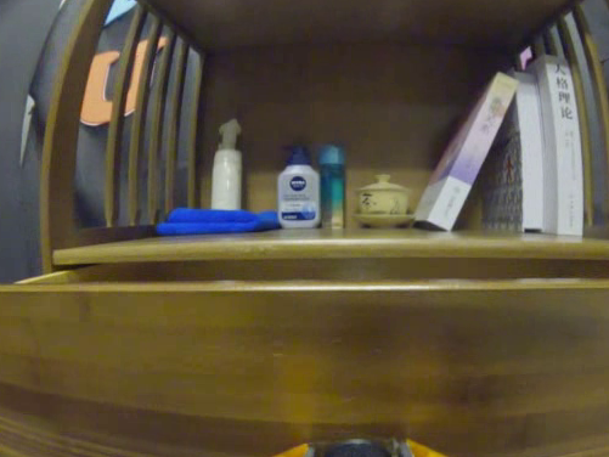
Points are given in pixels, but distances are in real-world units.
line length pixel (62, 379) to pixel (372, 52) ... 66.1 cm
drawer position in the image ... (357, 373)
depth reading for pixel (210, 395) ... 13.3 cm
